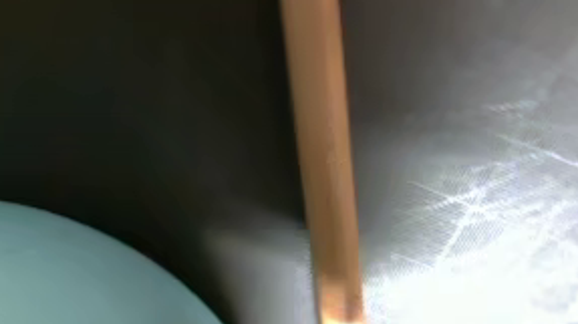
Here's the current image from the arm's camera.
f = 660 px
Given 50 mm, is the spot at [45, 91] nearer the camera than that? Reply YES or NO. NO
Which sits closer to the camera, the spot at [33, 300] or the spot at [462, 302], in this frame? The closer one is the spot at [33, 300].
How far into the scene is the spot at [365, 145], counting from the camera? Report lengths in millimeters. Depth: 101 mm.
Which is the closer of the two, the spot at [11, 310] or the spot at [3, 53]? That's the spot at [11, 310].
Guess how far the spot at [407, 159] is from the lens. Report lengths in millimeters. Estimated at 102 mm.
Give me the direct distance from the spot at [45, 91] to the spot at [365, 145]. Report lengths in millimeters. roughly 50 mm
